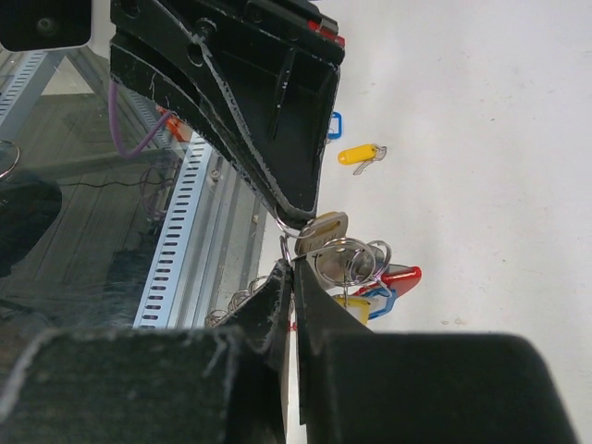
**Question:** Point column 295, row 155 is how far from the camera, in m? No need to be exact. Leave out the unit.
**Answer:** 0.15

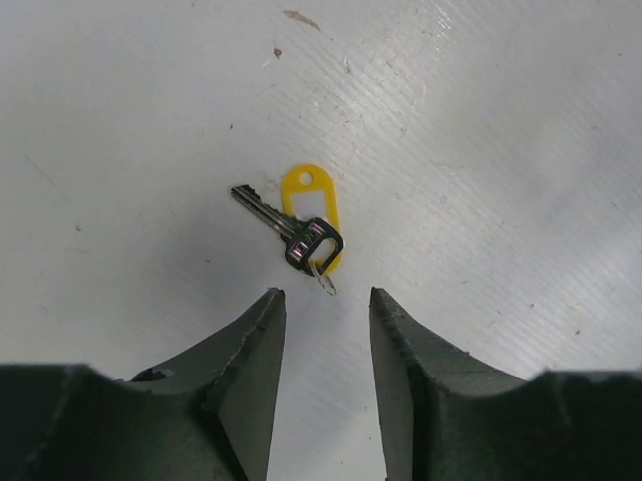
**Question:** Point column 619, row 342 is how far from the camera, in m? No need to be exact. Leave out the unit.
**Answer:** 0.20

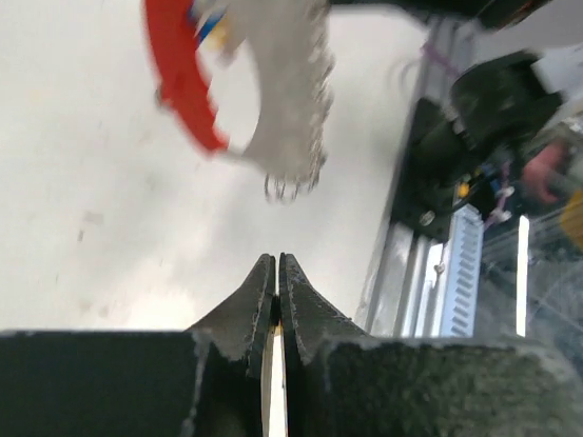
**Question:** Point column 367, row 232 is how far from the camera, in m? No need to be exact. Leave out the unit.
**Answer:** 0.41

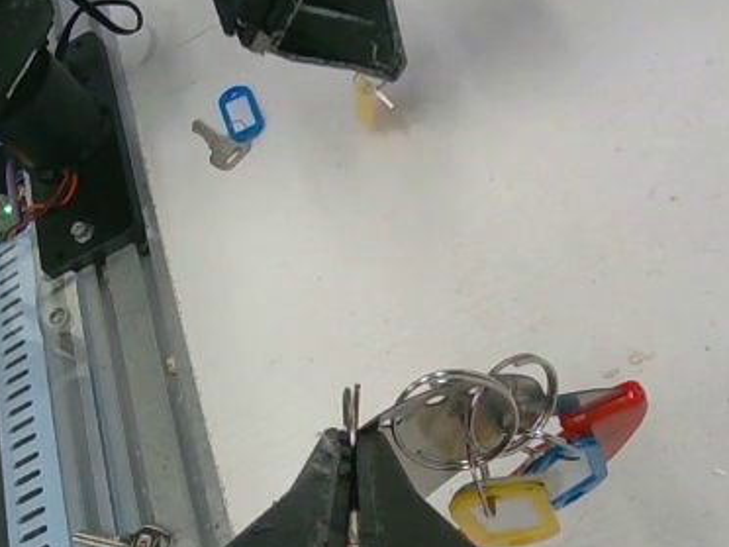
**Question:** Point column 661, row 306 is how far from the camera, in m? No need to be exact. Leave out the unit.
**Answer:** 0.34

